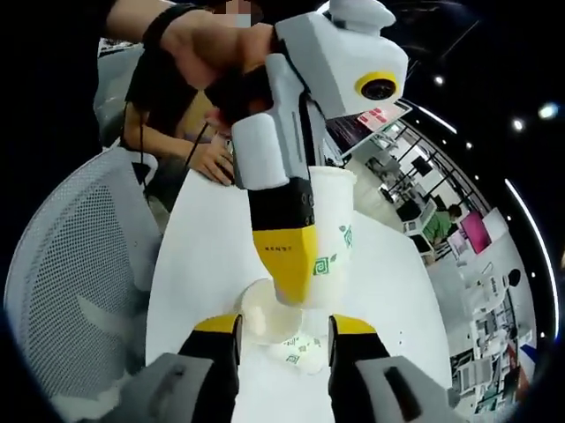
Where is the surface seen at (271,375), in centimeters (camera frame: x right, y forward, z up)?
(-1.9, 21.4, -22.7)

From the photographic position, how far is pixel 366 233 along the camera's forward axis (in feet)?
2.08

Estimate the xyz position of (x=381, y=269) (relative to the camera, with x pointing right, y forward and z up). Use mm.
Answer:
(327, 551, -145)

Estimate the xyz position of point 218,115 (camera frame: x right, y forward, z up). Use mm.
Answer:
(-39, 93, 66)

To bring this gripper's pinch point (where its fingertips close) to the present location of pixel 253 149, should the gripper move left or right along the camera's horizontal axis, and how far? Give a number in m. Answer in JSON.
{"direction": "left", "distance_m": 0.023}

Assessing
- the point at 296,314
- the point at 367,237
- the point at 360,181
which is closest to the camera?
the point at 296,314

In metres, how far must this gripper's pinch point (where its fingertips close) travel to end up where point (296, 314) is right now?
0.08

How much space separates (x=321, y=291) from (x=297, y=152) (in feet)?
0.25

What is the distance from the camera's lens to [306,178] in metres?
0.08

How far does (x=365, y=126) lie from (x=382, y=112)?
6.5 centimetres

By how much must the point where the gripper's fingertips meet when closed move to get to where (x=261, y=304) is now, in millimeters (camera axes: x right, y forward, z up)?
(-34, 51, -26)

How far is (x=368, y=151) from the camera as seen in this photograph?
4.11m

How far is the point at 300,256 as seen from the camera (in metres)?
0.08

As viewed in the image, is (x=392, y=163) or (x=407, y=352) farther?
(x=392, y=163)

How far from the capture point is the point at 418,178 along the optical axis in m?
4.14

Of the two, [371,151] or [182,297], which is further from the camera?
[371,151]

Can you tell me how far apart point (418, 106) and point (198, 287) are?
15.672ft

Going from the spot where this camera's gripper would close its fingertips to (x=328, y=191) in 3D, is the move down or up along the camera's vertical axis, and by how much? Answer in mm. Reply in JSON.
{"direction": "up", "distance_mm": 74}

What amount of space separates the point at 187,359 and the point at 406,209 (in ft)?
14.22

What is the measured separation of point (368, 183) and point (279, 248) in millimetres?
4175

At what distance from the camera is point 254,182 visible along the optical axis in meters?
0.07

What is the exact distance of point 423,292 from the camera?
65.8 cm

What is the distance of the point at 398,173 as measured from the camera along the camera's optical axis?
4.41 metres

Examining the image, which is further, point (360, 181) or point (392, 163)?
point (392, 163)

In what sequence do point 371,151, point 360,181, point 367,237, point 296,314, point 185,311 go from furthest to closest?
point 371,151, point 360,181, point 367,237, point 185,311, point 296,314

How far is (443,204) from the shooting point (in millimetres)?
2745

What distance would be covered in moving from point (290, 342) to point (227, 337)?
0.18 m
